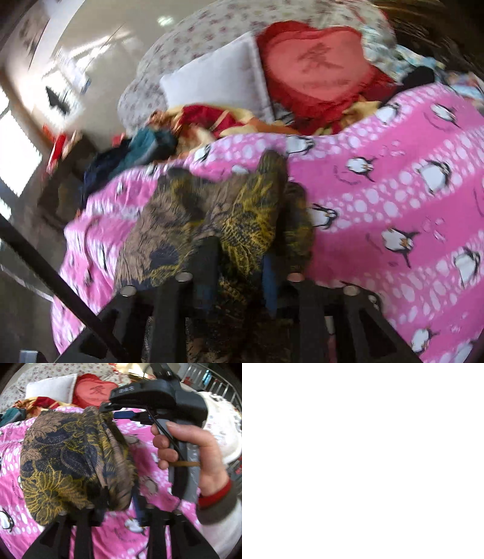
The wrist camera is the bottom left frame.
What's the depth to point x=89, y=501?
11.2 cm.
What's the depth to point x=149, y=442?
35.1 cm.
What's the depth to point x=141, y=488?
20.3 cm.
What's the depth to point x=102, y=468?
11.1 cm.
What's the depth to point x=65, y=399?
42.3 cm.
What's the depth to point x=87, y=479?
11.7 cm.
